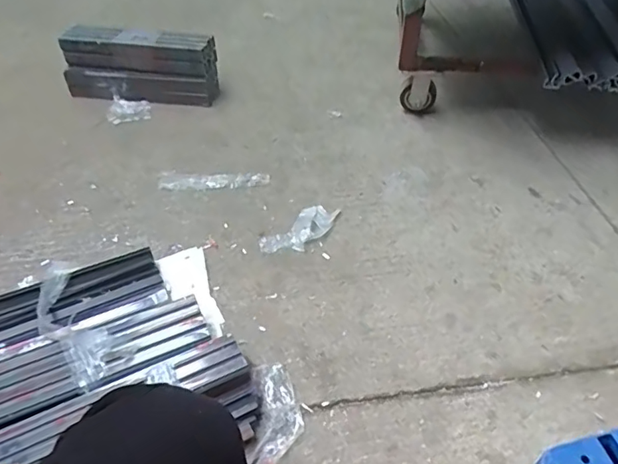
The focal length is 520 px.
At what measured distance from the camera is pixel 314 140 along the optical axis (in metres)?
1.376

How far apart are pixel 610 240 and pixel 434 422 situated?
1.892 ft

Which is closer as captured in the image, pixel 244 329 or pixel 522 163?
pixel 244 329

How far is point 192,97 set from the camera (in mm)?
1450

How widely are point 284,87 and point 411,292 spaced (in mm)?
895

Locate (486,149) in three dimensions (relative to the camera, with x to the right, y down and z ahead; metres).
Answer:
(0.450, -0.208, 1.319)

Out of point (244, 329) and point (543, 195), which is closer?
point (244, 329)

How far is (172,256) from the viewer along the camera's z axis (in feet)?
3.529

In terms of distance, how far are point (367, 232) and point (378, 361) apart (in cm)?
30.8

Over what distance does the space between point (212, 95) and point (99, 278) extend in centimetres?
72.6

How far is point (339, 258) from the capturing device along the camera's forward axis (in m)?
1.083

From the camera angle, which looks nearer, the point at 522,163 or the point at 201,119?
the point at 522,163

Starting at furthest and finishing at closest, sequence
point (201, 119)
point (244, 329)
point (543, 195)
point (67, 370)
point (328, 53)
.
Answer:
point (328, 53)
point (201, 119)
point (543, 195)
point (244, 329)
point (67, 370)

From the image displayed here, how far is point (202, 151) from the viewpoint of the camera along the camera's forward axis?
1223 mm

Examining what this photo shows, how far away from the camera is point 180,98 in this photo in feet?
4.786

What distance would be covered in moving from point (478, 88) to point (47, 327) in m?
1.183

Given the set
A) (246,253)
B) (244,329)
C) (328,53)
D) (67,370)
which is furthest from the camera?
(328,53)

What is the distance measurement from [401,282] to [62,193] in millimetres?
781

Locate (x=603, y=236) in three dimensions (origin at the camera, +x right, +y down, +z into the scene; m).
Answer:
(0.622, 0.009, 1.102)

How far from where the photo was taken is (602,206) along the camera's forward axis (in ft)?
3.820

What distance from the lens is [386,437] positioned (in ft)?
2.692

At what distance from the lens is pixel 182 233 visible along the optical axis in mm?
1135

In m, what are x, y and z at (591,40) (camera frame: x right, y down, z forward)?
(0.593, -0.403, 1.098)
